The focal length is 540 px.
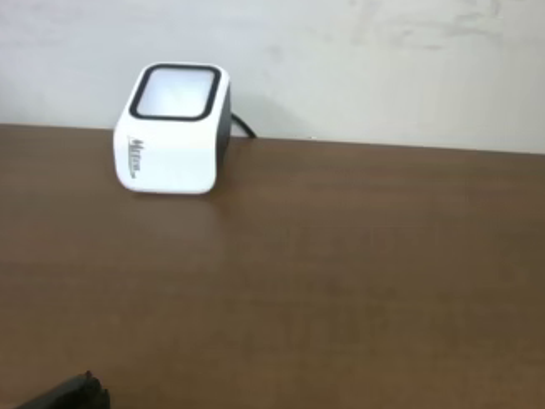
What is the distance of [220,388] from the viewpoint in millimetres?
315

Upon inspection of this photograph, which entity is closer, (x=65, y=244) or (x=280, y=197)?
(x=65, y=244)

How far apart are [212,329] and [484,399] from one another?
6.82 inches

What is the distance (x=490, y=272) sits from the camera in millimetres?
395

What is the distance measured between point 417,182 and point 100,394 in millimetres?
467

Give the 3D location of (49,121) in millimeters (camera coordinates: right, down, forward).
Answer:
(-252, -96, 675)

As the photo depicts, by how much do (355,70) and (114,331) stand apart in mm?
367

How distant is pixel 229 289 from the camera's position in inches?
15.49

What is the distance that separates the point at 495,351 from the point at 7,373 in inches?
11.43

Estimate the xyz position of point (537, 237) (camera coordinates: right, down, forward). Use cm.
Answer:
(22.9, 2.9, 43.7)

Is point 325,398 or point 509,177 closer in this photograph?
point 325,398

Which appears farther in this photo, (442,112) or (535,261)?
(442,112)

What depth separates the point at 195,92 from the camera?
53.9 centimetres

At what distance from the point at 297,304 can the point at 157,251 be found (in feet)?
0.419

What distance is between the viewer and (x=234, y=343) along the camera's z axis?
1.134 ft

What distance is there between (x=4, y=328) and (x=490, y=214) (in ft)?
1.267

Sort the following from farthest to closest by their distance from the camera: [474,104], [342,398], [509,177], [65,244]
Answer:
1. [474,104]
2. [509,177]
3. [65,244]
4. [342,398]

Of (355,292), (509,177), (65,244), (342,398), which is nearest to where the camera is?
(342,398)

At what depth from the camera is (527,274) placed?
39.3cm

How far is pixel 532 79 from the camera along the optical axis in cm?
55.2

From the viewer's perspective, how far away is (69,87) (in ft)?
2.132

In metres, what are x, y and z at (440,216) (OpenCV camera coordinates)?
(0.153, 0.011, 0.473)

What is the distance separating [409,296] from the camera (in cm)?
37.6
